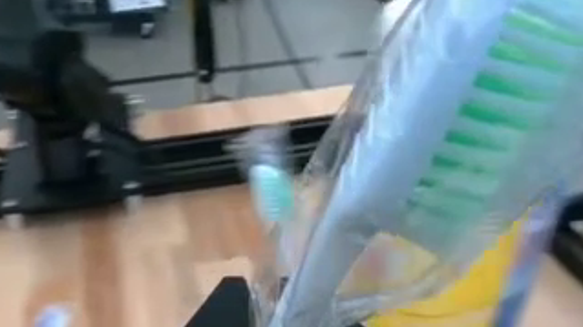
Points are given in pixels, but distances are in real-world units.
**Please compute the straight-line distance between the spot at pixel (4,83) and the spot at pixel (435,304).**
roughly 35.3 cm

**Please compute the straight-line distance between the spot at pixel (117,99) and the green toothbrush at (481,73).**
roughly 48.6 cm

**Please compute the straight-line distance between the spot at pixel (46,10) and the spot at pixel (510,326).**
roughly 38.5 cm

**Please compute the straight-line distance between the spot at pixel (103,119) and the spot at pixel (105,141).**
roughly 3.0 cm

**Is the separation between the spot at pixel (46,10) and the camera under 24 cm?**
no

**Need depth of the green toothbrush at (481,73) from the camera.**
roughly 6.6 cm

